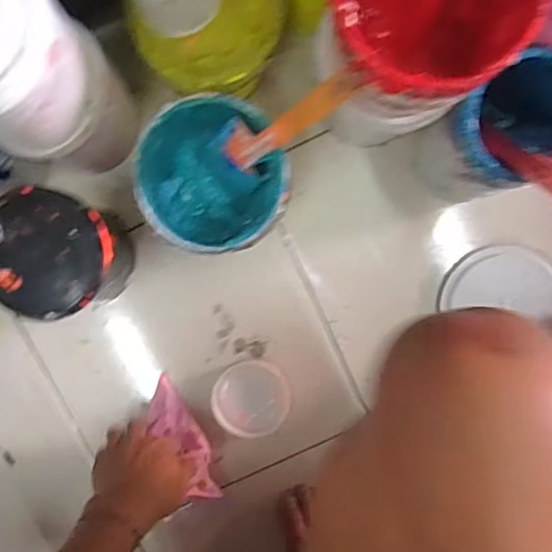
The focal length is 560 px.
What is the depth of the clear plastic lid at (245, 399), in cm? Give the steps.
Opposite edges: (250, 359), (250, 440)
True span: about 8.9 cm
Span in the image = 440 - 359 = 81 px
Distance from the camera = focal length * true span / span in the image = 560 * 8.9 / 81 = 61.5 cm
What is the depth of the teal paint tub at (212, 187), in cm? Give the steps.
Opposite edges: (210, 94), (210, 253)
True span: about 14.9 cm
Span in the image = 253 - 94 = 159 px
Distance from the camera = focal length * true span / span in the image = 560 * 14.9 / 159 = 52.5 cm
